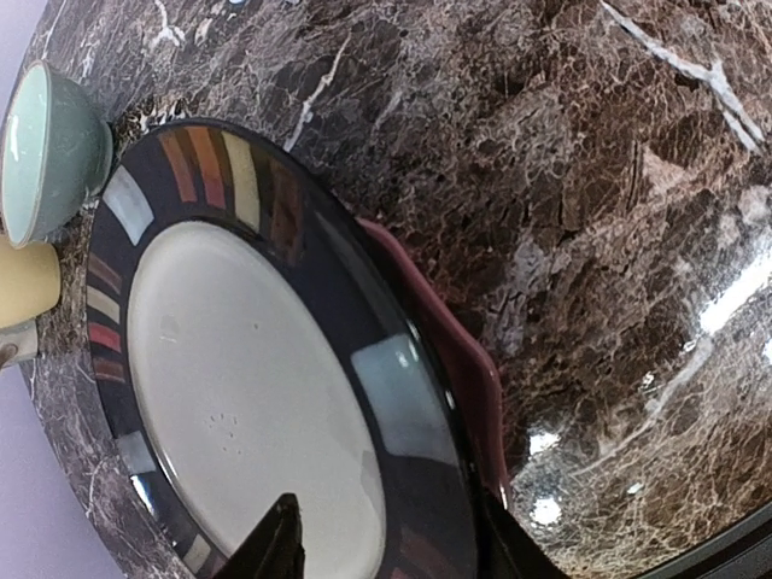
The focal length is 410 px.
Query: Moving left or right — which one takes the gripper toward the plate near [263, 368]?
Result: left
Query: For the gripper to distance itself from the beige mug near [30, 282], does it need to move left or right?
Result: right
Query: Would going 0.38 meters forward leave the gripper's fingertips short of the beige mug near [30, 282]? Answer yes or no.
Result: no
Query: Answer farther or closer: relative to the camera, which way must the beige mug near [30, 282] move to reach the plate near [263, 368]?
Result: closer
